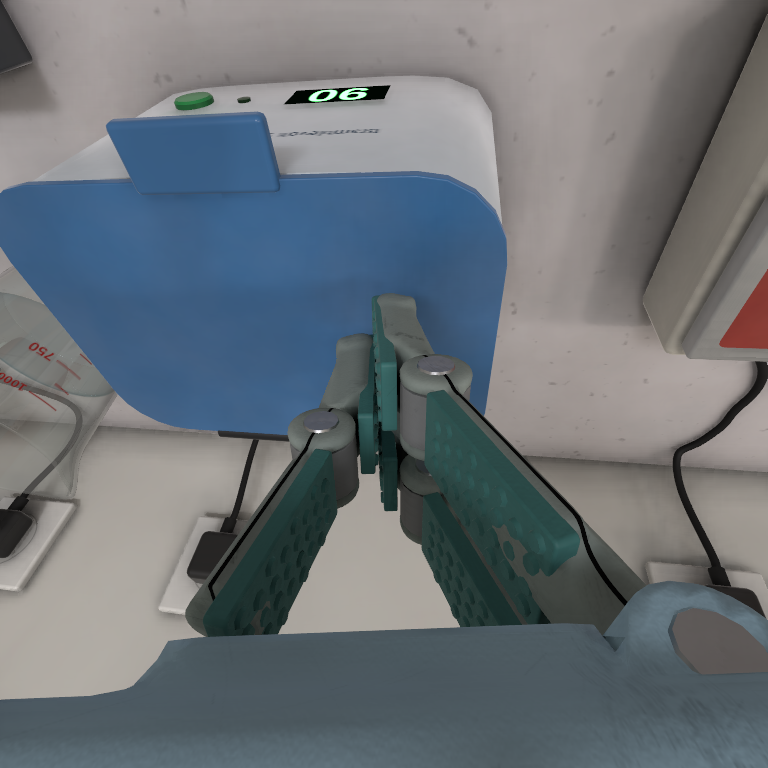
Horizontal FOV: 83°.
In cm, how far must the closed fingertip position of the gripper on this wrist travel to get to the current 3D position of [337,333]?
5.5

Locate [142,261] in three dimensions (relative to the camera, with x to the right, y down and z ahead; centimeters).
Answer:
(-9.3, -4.7, 16.5)

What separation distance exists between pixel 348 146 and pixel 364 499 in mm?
334

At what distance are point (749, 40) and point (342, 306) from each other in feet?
0.699

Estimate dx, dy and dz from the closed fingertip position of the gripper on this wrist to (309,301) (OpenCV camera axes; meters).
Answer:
(-0.027, -0.031, 0.037)

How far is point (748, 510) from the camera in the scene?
0.383 metres

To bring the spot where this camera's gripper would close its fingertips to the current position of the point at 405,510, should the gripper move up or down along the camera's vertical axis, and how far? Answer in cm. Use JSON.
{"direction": "down", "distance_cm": 3.1}

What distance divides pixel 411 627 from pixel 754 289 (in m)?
0.314

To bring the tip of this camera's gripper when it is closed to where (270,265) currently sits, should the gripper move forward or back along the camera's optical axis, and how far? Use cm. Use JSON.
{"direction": "forward", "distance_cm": 2.7}

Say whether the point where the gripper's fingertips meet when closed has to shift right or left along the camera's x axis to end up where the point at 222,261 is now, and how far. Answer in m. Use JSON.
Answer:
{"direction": "left", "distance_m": 0.058}

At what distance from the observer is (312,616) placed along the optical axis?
1.155 feet

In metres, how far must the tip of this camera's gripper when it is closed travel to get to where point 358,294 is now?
0.046

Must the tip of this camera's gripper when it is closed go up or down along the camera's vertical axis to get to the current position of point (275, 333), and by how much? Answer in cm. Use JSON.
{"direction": "up", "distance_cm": 2.1}

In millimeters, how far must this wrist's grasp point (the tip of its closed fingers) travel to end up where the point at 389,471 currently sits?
33

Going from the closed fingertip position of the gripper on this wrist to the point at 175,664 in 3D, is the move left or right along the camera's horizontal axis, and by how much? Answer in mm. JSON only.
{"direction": "left", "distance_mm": 17}

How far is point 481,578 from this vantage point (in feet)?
0.247

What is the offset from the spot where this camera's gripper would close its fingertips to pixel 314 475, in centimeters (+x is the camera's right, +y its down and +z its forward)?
(-1.1, 1.8, -5.0)

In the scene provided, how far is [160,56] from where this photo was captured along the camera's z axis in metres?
0.222

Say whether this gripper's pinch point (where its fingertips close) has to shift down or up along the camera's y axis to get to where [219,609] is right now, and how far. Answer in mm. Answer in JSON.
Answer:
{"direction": "down", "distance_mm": 31}

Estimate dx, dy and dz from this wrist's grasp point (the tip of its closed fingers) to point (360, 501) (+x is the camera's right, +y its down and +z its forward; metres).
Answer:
(-0.021, 0.115, 0.288)
